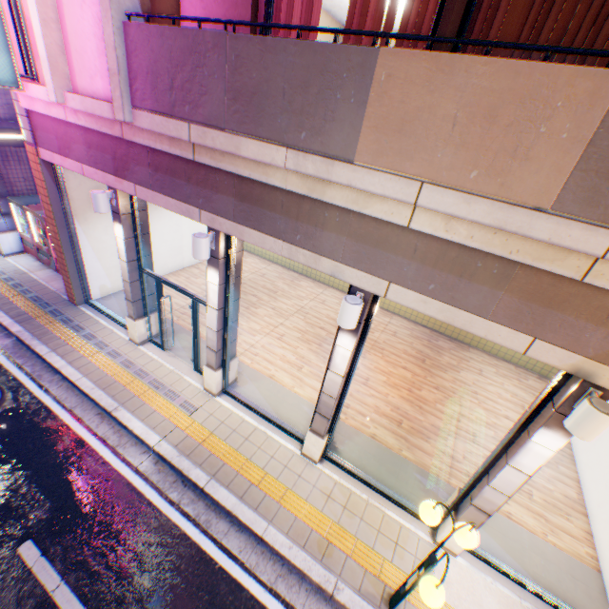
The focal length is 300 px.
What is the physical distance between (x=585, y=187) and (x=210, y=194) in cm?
479

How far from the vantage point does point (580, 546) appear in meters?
6.01

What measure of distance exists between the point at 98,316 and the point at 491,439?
11.6 meters

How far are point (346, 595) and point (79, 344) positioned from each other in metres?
8.29

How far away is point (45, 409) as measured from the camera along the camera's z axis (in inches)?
264

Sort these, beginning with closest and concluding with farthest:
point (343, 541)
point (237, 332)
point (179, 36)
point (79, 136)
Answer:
point (179, 36) → point (343, 541) → point (79, 136) → point (237, 332)

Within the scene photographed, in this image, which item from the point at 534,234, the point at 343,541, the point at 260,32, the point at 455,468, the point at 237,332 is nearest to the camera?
the point at 534,234

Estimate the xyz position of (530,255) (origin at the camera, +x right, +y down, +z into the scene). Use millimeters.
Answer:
(2315, -502, 3119)

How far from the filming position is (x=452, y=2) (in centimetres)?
370

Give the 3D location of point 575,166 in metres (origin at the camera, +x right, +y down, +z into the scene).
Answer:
(2.35, -1.20, 2.64)

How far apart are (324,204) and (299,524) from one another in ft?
18.1

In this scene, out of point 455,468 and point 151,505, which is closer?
point 151,505

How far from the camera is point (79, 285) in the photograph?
30.5 feet

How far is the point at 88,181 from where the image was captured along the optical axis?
27.6ft

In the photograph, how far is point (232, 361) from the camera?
753 centimetres

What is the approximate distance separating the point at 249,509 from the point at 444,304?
16.3 feet

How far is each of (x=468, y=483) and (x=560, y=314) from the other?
333cm

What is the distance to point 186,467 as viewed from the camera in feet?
19.6

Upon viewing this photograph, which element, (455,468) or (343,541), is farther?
(455,468)

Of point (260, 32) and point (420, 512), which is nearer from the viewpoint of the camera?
point (260, 32)

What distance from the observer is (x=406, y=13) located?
4094mm

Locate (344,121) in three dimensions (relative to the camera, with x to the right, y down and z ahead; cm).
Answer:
(46, -207, 344)

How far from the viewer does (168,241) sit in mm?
11516
